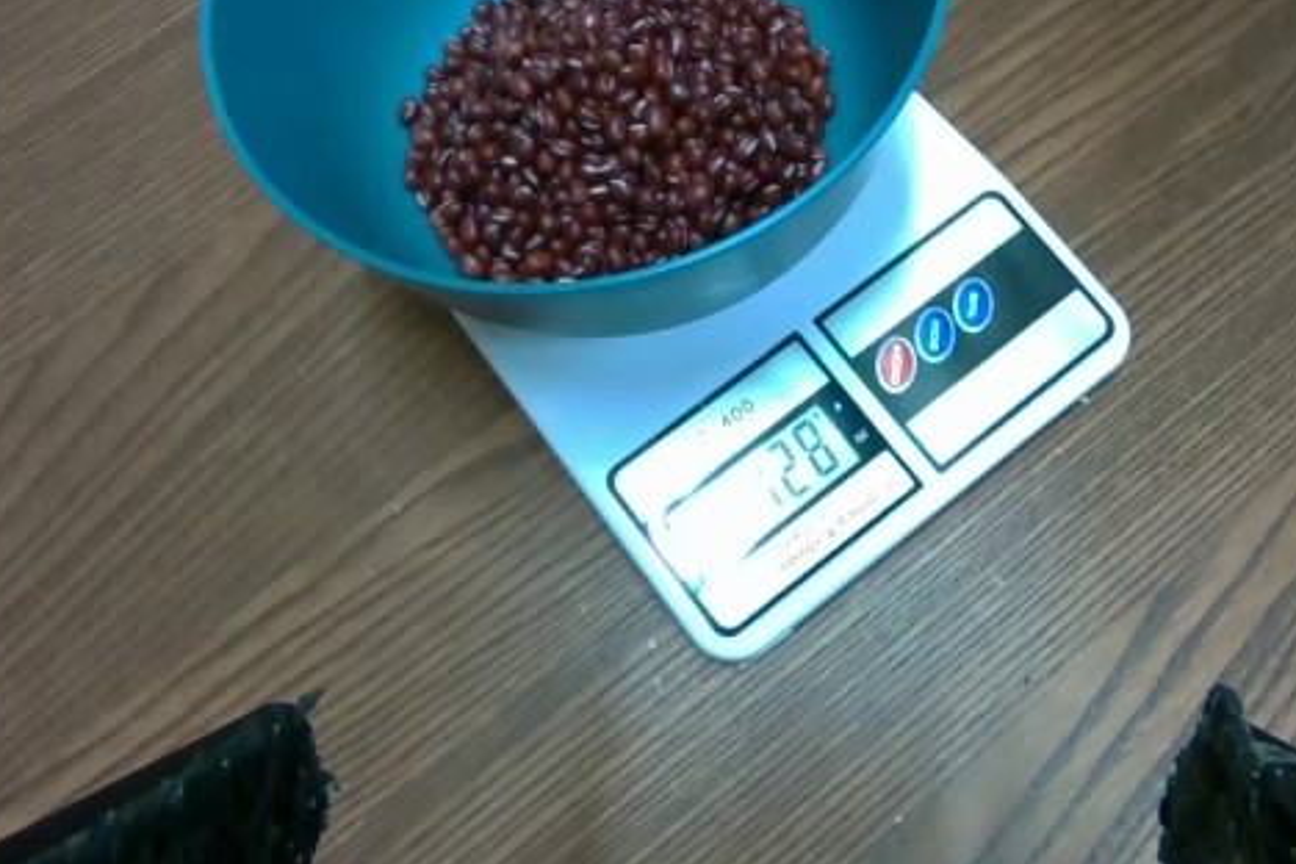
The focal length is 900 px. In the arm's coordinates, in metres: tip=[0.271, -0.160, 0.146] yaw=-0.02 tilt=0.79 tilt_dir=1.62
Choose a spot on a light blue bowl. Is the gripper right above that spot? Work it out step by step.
Light blue bowl: pixel (330, 9)
Where the gripper would land: (795, 753)
Offset right in the image ≈ -0.118 m
Offset up in the image ≈ 0.180 m
Image right, in the arm's axes = (cos(yaw), sin(yaw)) = (cos(-0.02), sin(-0.02)) = (1.000, -0.020)
Image up, in the arm's axes = (-sin(yaw), cos(yaw)) = (0.020, 1.000)
Move = offset right * image right + offset up * image up = -0.118 * (1.000, -0.020) + 0.180 * (0.020, 1.000) = (-0.114, 0.182) m
Goal = tip + move = (0.271, -0.160) + (-0.114, 0.182) = (0.157, 0.022) m
Length of the move = sqrt((-0.114)^2 + 0.182^2) = 0.215 m
Lined up (within 0.02 m)? 0.215 >= 0.02, so no
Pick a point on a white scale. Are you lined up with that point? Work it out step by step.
White scale: pixel (774, 433)
Where the gripper would land: (795, 753)
Offset right in the image ≈ -0.005 m
Offset up in the image ≈ 0.083 m
Image right, in the arm's axes = (cos(yaw), sin(yaw)) = (cos(-0.02), sin(-0.02)) = (1.000, -0.020)
Image up, in the arm's axes = (-sin(yaw), cos(yaw)) = (0.020, 1.000)
Move = offset right * image right + offset up * image up = -0.005 * (1.000, -0.020) + 0.083 * (0.020, 1.000) = (-0.003, 0.083) m
Goal = tip + move = (0.271, -0.160) + (-0.003, 0.083) = (0.268, -0.077) m
Length of the move = sqrt((-0.003)^2 + 0.083^2) = 0.083 m
Lined up (within 0.02 m)? 0.083 >= 0.02, so no
